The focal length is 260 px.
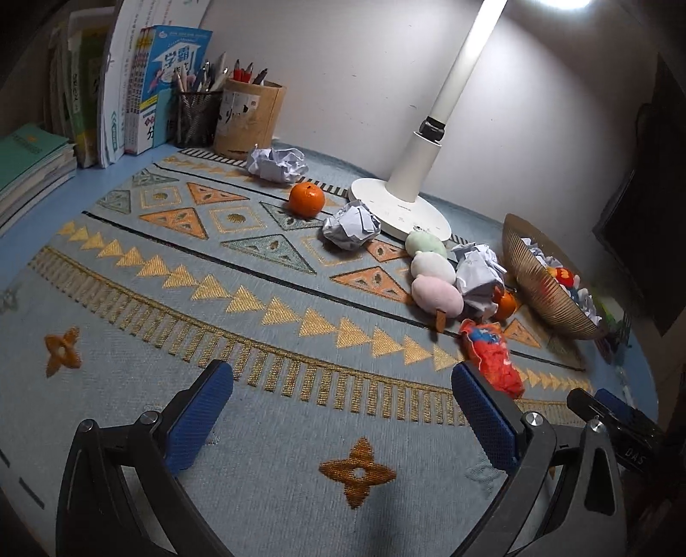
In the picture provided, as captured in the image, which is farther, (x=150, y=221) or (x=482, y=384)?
(x=150, y=221)

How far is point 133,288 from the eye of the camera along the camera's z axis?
0.481 ft

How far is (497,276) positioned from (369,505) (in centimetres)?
22.0

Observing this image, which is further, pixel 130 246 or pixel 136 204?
pixel 136 204

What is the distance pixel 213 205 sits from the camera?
0.795 ft

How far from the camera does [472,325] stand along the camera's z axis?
8.51 inches

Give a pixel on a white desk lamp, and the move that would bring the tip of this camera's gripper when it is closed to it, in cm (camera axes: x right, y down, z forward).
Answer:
(403, 205), offset (8.9, -14.7, 21.9)

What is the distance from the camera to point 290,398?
0.458 feet

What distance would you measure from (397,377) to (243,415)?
10.5 centimetres

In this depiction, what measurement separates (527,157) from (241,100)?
475 millimetres

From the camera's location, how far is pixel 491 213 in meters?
0.430

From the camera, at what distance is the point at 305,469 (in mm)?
113

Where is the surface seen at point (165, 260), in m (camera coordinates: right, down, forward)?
(-0.137, -0.020, 0.174)

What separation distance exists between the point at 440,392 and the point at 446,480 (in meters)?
0.067

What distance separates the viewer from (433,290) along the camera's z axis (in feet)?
0.709

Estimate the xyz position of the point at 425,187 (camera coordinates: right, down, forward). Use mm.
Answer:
(150, -174, 422)

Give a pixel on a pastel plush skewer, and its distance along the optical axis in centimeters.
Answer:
(433, 274), 23.7 centimeters

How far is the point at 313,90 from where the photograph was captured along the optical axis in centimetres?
33.3

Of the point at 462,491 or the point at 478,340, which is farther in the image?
the point at 478,340
